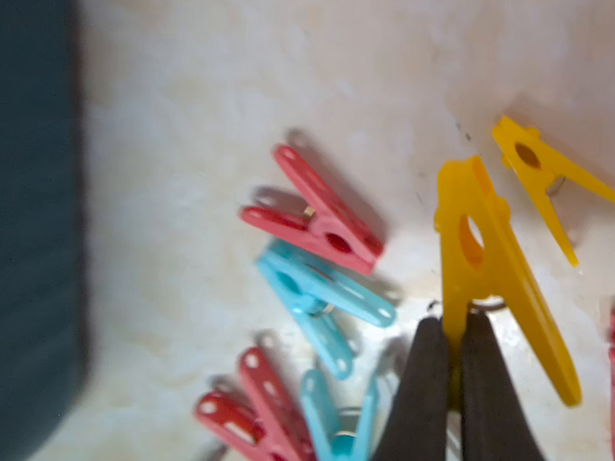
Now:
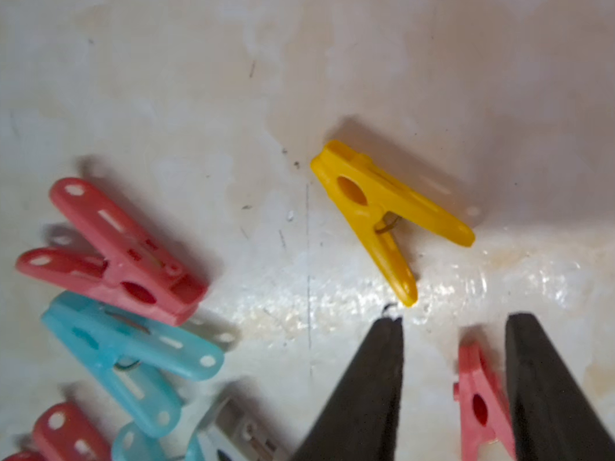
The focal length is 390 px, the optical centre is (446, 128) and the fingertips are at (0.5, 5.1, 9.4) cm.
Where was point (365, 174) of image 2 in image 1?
[539, 141]
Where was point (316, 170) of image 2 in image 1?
[497, 136]
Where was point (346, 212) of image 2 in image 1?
[521, 174]
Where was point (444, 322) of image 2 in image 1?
[597, 290]
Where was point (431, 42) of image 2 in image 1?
[591, 28]
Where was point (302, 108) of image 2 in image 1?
[476, 87]
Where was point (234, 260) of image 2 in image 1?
[408, 223]
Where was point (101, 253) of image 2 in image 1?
[306, 208]
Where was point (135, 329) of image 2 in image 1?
[327, 279]
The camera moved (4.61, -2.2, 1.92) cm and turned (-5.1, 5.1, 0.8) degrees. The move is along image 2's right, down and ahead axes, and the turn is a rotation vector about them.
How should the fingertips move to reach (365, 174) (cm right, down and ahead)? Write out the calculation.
Same point in image 1: (539, 141)
Lens distortion: small
With the camera's turn undone = (539, 141) rotated by (5.1, -5.1, -0.8) degrees = (503, 105)
Parallax in x = 503 − 365 = 138 px
Pixels from centre = 503 − 446 = 57 px
Depth = (focal length × move right − pixels from centre × move ahead) / parallax = (390 × 4.61 − 57 × 1.92) / 138 = (1797.9 − 109.44) / 138 = 1688.46 / 138 = 12.2 cm
Right of the camera = (x − centre x) × depth / focal length = (365 − 446) × 12.2 / 390 = -2.5 cm
Down from the camera = (y − centre y) × depth / focal length = (174 − 128) × 12.2 / 390 = 1.4 cm
Offset = (right, down, depth) − fingertips = (-2.5, 1.4, 12.2) − (0.5, 5.1, 9.4) = (-3.0, -3.7, 2.8) cm
Would the fingertips close on that exact spot? no
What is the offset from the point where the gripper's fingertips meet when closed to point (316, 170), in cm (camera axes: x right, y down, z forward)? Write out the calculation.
Same point in image 1: (497, 136)
Lens distortion: small
With the camera's turn undone = (497, 136) rotated by (5.1, -5.1, -0.8) degrees = (462, 101)
Parallax in x = 462 − 316 = 146 px
Pixels from centre = 462 − 446 = 16 px
Depth = (focal length × move right − pixels from centre × move ahead) / parallax = (390 × 4.61 − 16 × 1.92) / 146 = (1797.9 − 30.72) / 146 = 1767.18 / 146 = 12.1 cm
Right of the camera = (x − centre x) × depth / focal length = (316 − 446) × 12.1 / 390 = -4.0 cm
Down from the camera = (y − centre y) × depth / focal length = (170 − 128) × 12.1 / 390 = 1.3 cm
Offset = (right, down, depth) − fingertips = (-4.0, 1.3, 12.1) − (0.5, 5.1, 9.4) = (-4.5, -3.8, 2.7) cm
Would the fingertips close on that exact spot? no
